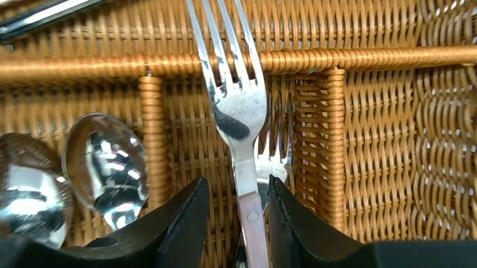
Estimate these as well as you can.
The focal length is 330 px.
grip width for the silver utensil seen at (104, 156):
51 millimeters.
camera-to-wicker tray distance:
226 millimeters.
